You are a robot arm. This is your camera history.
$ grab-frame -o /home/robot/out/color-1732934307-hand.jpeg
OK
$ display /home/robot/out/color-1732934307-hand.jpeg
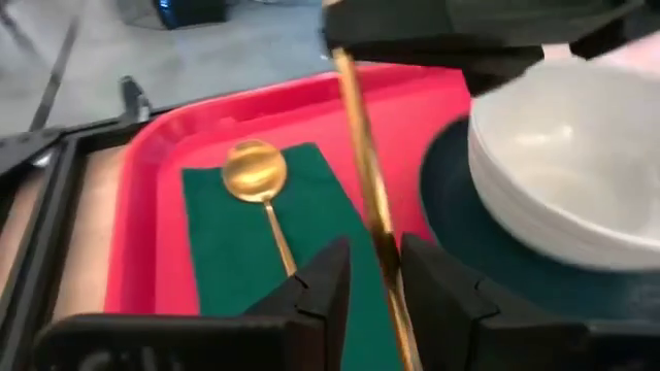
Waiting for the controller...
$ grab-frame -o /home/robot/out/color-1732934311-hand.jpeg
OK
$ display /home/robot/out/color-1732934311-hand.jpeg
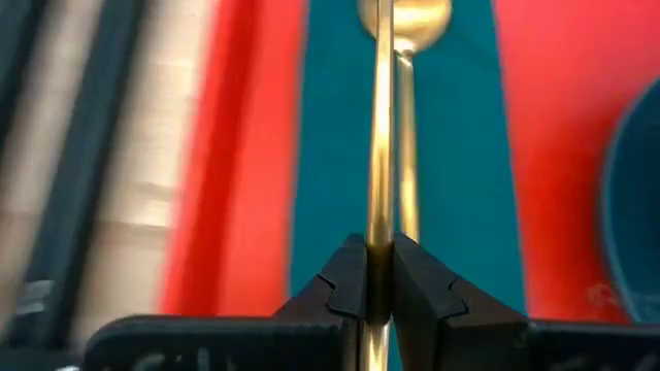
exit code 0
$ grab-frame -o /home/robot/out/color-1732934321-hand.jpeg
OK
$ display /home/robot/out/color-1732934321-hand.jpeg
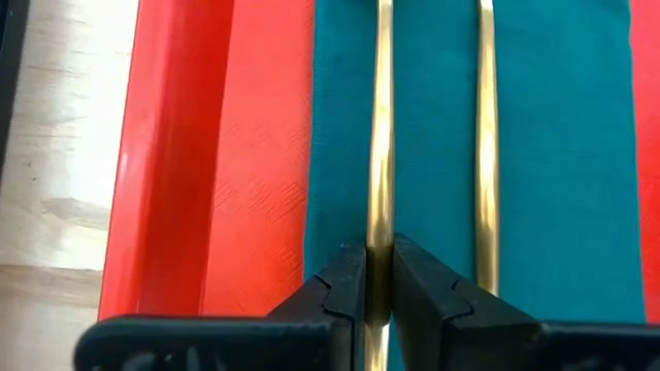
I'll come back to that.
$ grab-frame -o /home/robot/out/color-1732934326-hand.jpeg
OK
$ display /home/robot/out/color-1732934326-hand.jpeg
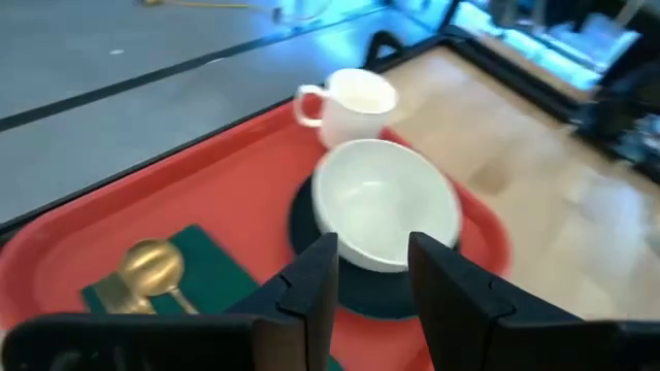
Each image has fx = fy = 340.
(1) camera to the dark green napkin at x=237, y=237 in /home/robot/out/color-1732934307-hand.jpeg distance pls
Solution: 247 millimeters
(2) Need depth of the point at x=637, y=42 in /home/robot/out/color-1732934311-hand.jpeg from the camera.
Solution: 221 millimeters
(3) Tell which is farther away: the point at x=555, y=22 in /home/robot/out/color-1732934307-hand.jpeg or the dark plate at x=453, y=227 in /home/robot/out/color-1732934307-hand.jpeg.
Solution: the dark plate at x=453, y=227 in /home/robot/out/color-1732934307-hand.jpeg
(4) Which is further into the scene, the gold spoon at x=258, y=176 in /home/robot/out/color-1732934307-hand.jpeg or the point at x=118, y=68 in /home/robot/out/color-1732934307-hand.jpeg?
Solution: the point at x=118, y=68 in /home/robot/out/color-1732934307-hand.jpeg
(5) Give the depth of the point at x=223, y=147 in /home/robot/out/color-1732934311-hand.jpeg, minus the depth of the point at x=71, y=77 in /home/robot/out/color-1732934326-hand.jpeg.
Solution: -1460 millimeters
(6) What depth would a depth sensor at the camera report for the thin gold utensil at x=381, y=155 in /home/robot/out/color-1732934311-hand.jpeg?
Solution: 104 millimeters
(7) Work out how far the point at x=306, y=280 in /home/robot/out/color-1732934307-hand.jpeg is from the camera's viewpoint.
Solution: 70 millimeters
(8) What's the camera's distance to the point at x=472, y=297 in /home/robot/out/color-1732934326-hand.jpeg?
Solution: 63 millimeters
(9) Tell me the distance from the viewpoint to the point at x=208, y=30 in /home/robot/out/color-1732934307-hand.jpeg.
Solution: 2488 millimeters
